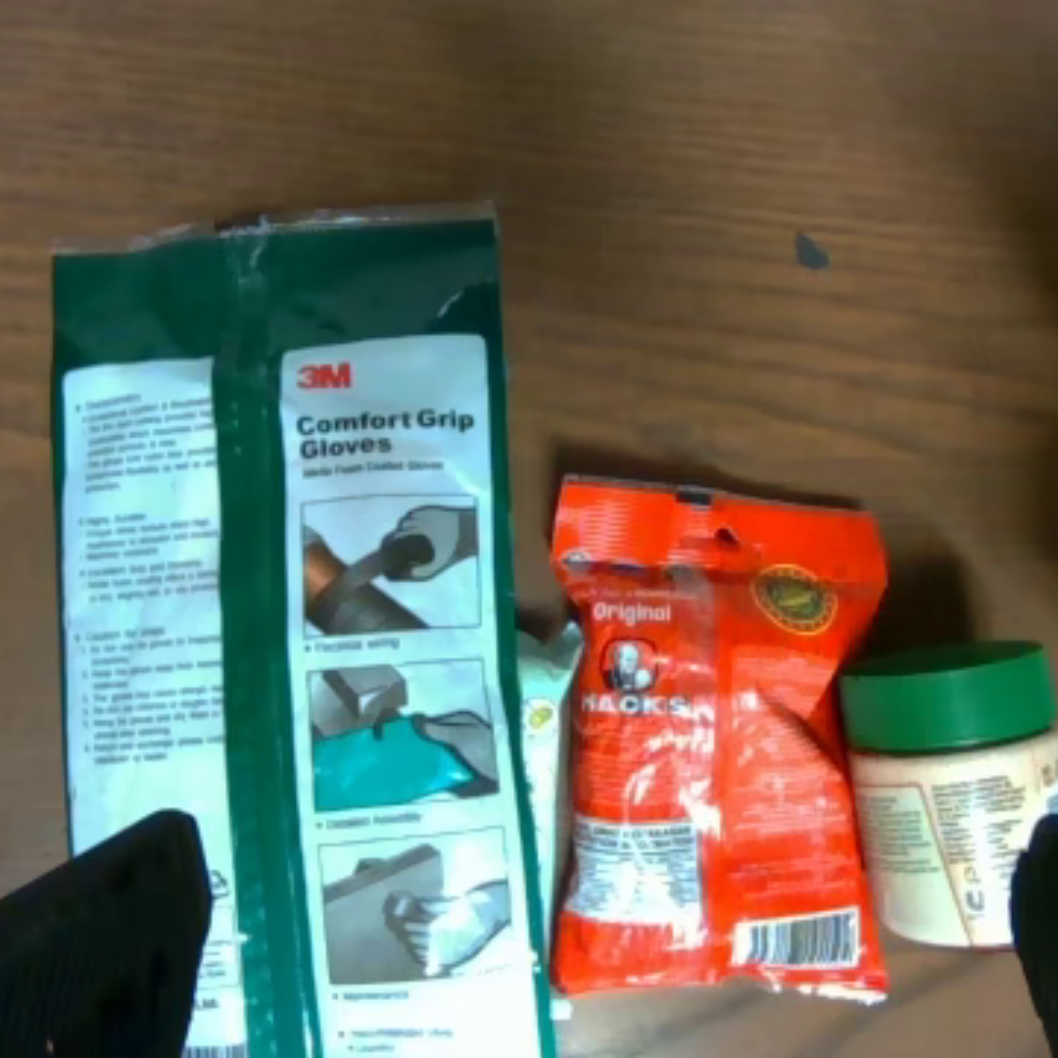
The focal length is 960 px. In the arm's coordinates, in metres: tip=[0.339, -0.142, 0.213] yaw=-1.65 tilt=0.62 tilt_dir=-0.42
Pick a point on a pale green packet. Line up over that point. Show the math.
Pale green packet: pixel (548, 659)
Where the gripper would land: (451, 725)
Gap right in the picture ≈ 0.031 m
Gap up in the picture ≈ 0.018 m
Picture right, in the arm's axes = (cos(yaw), sin(yaw)) = (cos(-1.65), sin(-1.65)) = (-0.079, -0.997)
Picture up, in the arm's axes = (-sin(yaw), cos(yaw)) = (0.997, -0.079)
Move = gap right · picture right + gap up · picture up = 0.031 · (-0.079, -0.997) + 0.018 · (0.997, -0.079) = (0.015, -0.032) m
Target = tip + move = (0.339, -0.142) + (0.015, -0.032) = (0.354, -0.174) m
Distance to move = √(0.015² + (-0.032)²) = 0.035 m
Lined up before moving (within 0.02 m)? 0.035 ≥ 0.02, so no
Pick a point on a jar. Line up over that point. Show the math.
Jar: pixel (959, 750)
Where the gripper would land: (451, 725)
Gap right in the picture ≈ 0.146 m
Gap up in the picture ≈ -0.007 m
Picture right, in the arm's axes = (cos(yaw), sin(yaw)) = (cos(-1.65), sin(-1.65)) = (-0.079, -0.997)
Picture up, in the arm's axes = (-sin(yaw), cos(yaw)) = (0.997, -0.079)
Move = gap right · picture right + gap up · picture up = 0.146 · (-0.079, -0.997) + (-0.007) · (0.997, -0.079) = (-0.019, -0.145) m
Target = tip + move = (0.339, -0.142) + (-0.019, -0.145) = (0.320, -0.287) m
Distance to move = √((-0.019)² + (-0.145)²) = 0.146 m
Lined up before moving (within 0.02 m)? 0.146 ≥ 0.02, so no
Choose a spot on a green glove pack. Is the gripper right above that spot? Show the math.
Green glove pack: pixel (280, 354)
Where the gripper would land: (451, 725)
Gap right in the picture ≈ -0.052 m
Gap up in the picture ≈ 0.106 m
Picture right, in the arm's axes = (cos(yaw), sin(yaw)) = (cos(-1.65), sin(-1.65)) = (-0.079, -0.997)
Picture up, in the arm's axes = (-sin(yaw), cos(yaw)) = (0.997, -0.079)
Move = gap right · picture right + gap up · picture up = -0.052 · (-0.079, -0.997) + 0.106 · (0.997, -0.079) = (0.110, 0.043) m
Target = tip + move = (0.339, -0.142) + (0.110, 0.043) = (0.449, -0.099) m
Distance to move = √(0.110² + 0.043²) = 0.118 m
Lined up (within 0.02 m)? 0.118 ≥ 0.02, so no
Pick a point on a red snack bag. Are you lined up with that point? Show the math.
Red snack bag: pixel (724, 586)
Where the gripper would land: (451, 725)
Gap right in the picture ≈ 0.086 m
Gap up in the picture ≈ 0.042 m
Picture right, in the arm's axes = (cos(yaw), sin(yaw)) = (cos(-1.65), sin(-1.65)) = (-0.079, -0.997)
Picture up, in the arm's axes = (-sin(yaw), cos(yaw)) = (0.997, -0.079)
Move = gap right · picture right + gap up · picture up = 0.086 · (-0.079, -0.997) + 0.042 · (0.997, -0.079) = (0.035, -0.089) m
Target = tip + move = (0.339, -0.142) + (0.035, -0.089) = (0.374, -0.231) m
Distance to move = √(0.035² + (-0.089)²) = 0.096 m
Lined up (within 0.02 m)? 0.096 ≥ 0.02, so no
